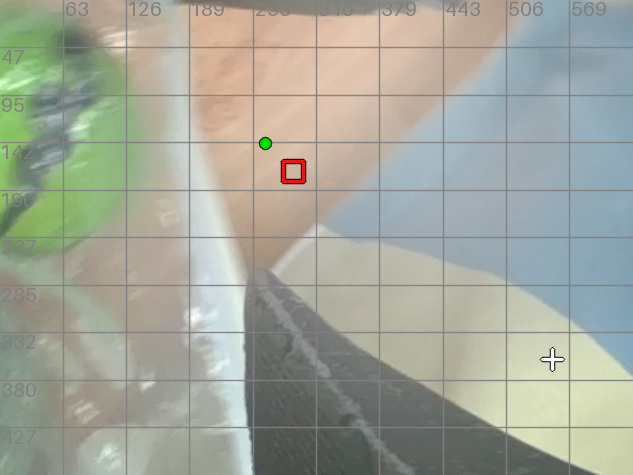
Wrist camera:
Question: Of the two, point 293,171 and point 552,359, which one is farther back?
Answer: point 293,171

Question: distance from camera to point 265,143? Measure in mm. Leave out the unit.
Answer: 487

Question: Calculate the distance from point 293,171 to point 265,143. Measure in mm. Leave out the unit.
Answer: 19

